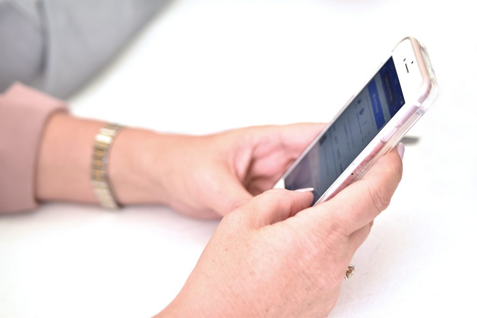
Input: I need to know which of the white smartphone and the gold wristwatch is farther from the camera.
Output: The gold wristwatch.
